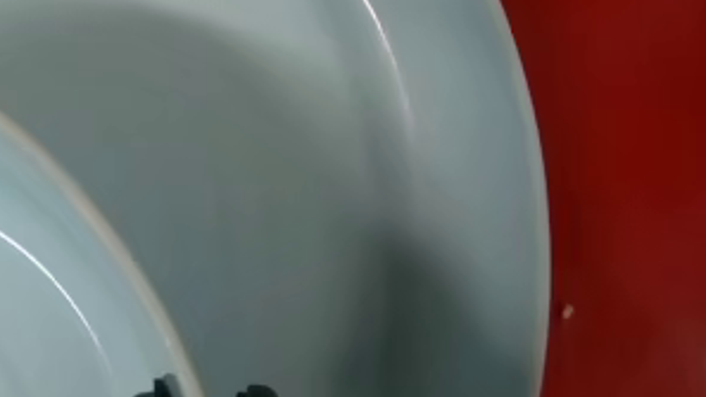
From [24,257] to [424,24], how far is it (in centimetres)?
7.7

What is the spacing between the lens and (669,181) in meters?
0.14

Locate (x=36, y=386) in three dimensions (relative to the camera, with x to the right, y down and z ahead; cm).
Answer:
(-5.2, 3.1, 12.1)

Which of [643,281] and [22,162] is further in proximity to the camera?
[643,281]

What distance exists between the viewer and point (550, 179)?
0.14 meters

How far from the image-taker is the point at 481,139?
13.3 cm

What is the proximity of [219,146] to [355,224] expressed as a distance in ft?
0.09

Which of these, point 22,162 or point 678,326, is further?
point 678,326

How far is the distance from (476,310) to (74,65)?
8.1cm

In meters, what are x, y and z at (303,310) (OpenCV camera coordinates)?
(-0.009, 0.019, 0.135)

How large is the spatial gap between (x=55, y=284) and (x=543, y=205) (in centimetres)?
8.1

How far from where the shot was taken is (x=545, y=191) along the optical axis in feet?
0.45

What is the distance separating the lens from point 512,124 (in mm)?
133

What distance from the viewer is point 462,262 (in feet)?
0.44

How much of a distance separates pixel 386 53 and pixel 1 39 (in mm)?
68

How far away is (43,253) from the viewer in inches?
4.75

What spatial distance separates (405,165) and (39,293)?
6.5 cm

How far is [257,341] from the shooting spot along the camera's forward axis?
13.4cm

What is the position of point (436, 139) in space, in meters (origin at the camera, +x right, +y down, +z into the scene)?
(0.013, -0.010, 0.133)

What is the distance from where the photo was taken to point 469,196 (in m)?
0.13
